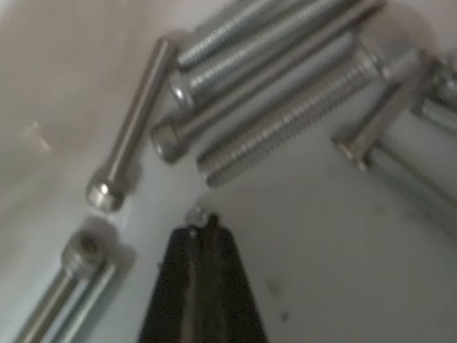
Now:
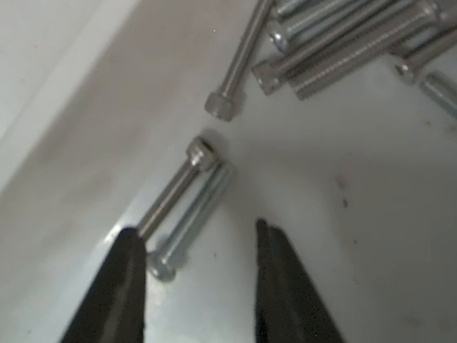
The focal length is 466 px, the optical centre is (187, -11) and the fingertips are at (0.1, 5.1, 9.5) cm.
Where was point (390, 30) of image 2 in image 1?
[323, 90]
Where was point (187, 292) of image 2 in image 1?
out of view
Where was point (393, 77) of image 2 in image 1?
[332, 157]
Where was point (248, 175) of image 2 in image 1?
[144, 269]
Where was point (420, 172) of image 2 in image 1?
[365, 266]
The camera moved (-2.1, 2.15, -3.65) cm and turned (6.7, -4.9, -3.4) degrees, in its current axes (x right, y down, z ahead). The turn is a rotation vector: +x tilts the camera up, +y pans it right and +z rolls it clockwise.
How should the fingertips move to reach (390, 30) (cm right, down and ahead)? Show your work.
Same point in image 1: (323, 90)
Lens distortion: small
Without the rotation = (323, 90) rotated by (-6.7, 4.9, 3.4) degrees = (365, 163)
Disparity in y = 163 - 30 = 133 px
Pixels from centre = 163 - (-11) = 174 px
Depth = (focal length * move down - pixels from centre * move ahead) / disparity = (466 * 2.15 - 174 * (-3.65)) / 133 = (1001.9 - (-635.1)) / 133 = 1637 / 133 = 12.3 cm
Right of the camera = (x - centre x) * depth / focal length = (390 - 187) * 12.3 / 466 = 5.4 cm
Down from the camera = (y - centre y) * depth / focal length = (30 - (-11)) * 12.3 / 466 = 1.1 cm
Offset = (right, down, depth) - fingertips = (5.4, 1.1, 12.3) - (0.1, 5.1, 9.5) = (5.3, -4.0, 2.8) cm
Between the fingers? no
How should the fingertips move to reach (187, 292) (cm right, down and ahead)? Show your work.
Same point in image 1: out of view, so can't triangulate
Depth by eye ≈ 12.8 cm
Right of the camera ≈ 0.0 cm
Down from the camera ≈ 7.8 cm
Offset = (right, down, depth) - fingertips = (0.0, 7.8, 12.8) - (0.1, 5.1, 9.5) = (-0.1, 2.7, 3.3) cm
Between the fingers? no
